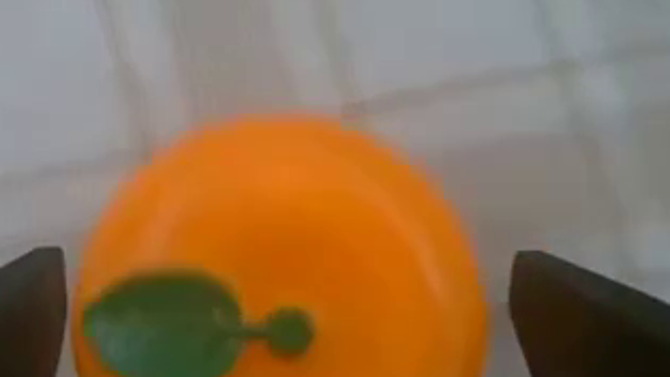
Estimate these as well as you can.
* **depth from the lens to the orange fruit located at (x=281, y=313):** 7cm.
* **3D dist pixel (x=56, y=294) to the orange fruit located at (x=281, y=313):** 4cm.
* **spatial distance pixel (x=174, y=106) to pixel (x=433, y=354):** 7cm.
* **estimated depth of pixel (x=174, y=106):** 12cm.
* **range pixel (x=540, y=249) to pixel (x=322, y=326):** 6cm.
